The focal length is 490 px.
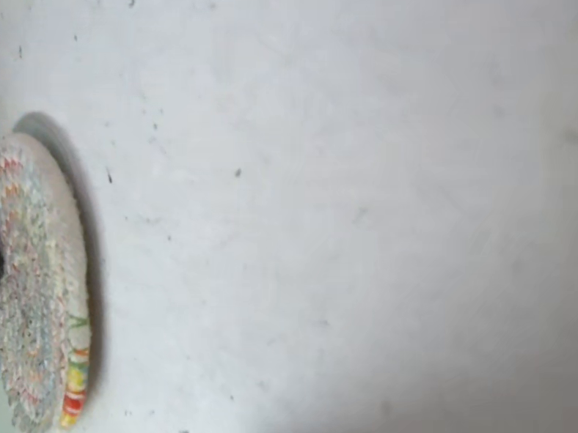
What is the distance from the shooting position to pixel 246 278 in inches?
3.64

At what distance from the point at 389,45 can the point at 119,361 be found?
103mm

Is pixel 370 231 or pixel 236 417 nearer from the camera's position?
pixel 370 231

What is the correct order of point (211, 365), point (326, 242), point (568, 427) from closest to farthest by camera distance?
point (568, 427) < point (326, 242) < point (211, 365)

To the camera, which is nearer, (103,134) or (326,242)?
(326,242)

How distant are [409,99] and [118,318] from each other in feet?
0.312

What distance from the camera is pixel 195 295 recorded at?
0.338ft

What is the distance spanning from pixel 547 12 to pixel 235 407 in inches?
3.05

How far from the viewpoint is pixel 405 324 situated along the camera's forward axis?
2.81 inches

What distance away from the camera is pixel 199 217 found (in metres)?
0.101

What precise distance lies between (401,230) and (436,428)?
0.026 m

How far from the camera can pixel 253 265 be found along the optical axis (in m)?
0.091

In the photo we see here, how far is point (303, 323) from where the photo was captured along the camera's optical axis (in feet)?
0.275

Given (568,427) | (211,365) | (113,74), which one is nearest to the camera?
(568,427)

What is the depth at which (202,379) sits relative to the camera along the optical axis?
103mm

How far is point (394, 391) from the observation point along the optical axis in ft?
0.240

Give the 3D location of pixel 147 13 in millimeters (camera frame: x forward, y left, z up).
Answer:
(110, 32, 41)

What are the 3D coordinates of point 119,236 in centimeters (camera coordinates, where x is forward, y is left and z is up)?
(12.5, 4.5, -0.5)

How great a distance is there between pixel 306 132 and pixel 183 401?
6.5 cm

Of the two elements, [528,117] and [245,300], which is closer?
[528,117]

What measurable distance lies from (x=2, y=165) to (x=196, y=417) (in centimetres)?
12.2

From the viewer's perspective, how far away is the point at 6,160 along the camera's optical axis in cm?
16.5

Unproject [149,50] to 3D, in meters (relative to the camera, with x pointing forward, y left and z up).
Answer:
(0.110, 0.032, 0.033)
